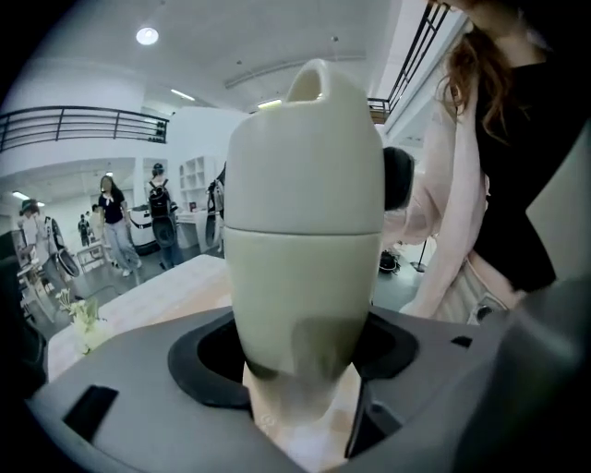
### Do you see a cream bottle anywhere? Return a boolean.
True

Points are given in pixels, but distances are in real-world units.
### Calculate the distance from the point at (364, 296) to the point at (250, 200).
~4.4 in

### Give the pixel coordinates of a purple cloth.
The camera can't see the purple cloth from here.

